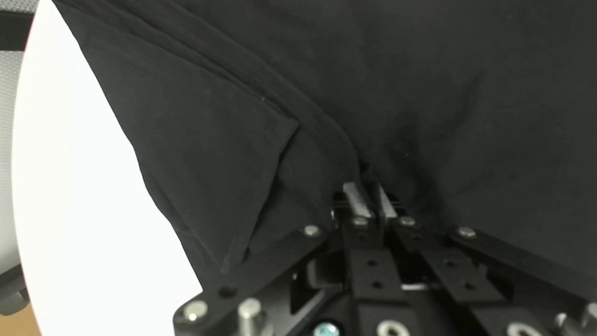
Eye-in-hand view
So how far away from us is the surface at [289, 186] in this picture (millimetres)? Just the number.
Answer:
214
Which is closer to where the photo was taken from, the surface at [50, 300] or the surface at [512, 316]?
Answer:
surface at [512, 316]
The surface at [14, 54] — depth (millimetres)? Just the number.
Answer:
325
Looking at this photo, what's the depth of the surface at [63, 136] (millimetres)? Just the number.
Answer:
320
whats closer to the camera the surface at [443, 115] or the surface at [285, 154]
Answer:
surface at [443, 115]
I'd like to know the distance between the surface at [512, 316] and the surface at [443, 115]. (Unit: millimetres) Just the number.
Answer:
125
